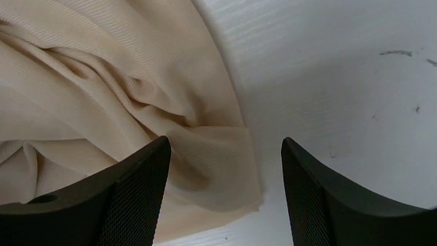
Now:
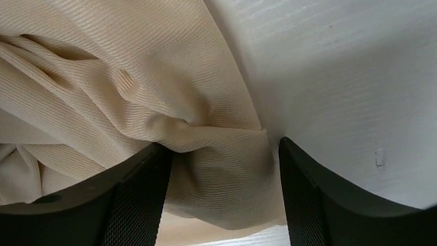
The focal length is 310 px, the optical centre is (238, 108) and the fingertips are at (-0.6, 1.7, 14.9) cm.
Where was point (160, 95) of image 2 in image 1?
[174, 99]
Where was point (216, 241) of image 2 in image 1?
[196, 234]
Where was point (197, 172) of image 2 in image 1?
[194, 161]
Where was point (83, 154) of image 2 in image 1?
[96, 148]
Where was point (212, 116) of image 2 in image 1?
[207, 116]
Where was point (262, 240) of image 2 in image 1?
[238, 231]
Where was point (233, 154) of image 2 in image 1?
[224, 146]
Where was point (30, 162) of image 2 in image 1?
[31, 161]
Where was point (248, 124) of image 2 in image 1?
[235, 123]
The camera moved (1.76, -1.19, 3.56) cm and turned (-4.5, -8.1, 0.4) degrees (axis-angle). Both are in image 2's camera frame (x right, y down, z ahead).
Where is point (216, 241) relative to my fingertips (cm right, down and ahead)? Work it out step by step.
In image 1: (196, 234)
Lens distortion: small
With the camera's turn undone = (196, 234) rotated by (4.5, 8.1, -0.4) degrees = (241, 206)
Shift in y = 206 - 241 = -35 px
Pixels from centre = 206 - 108 = 98 px
Depth = (focal length × move down - pixels from centre × move ahead) / shift = (310 × (-1.19) - 98 × 3.56) / (-35) = (-368.9 - 348.88) / (-35) = -717.78 / (-35) = 20.5 cm
Right of the camera = (x - centre x) × depth / focal length = (216 - 238) × 20.5 / 310 = -1.5 cm
Down from the camera = (y - centre y) × depth / focal length = (241 - 108) × 20.5 / 310 = 8.8 cm
Offset = (right, down, depth) - fingertips = (-1.5, 8.8, 20.5) - (-0.6, 1.7, 14.9) = (-0.9, 7.1, 5.6) cm
If I closed now, would that point be between the fingertips? no
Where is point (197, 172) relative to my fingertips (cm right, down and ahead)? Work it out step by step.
In image 1: (194, 161)
Lens distortion: small
With the camera's turn undone = (194, 161) rotated by (4.5, 8.1, -0.4) degrees = (239, 136)
Shift in x = 239 - 197 = 42 px
Pixels from centre = 239 - 238 = 1 px
Depth = (focal length × move right - pixels from centre × move ahead) / shift = (310 × 1.76 - 1 × 3.56) / 42 = (545.6 - 3.56) / 42 = 542.04 / 42 = 12.9 cm
Right of the camera = (x - centre x) × depth / focal length = (197 - 238) × 12.9 / 310 = -1.7 cm
Down from the camera = (y - centre y) × depth / focal length = (172 - 108) × 12.9 / 310 = 2.7 cm
Offset = (right, down, depth) - fingertips = (-1.7, 2.7, 12.9) - (-0.6, 1.7, 14.9) = (-1.1, 1.0, -2.0) cm
If I closed now, would that point be between the fingertips? yes
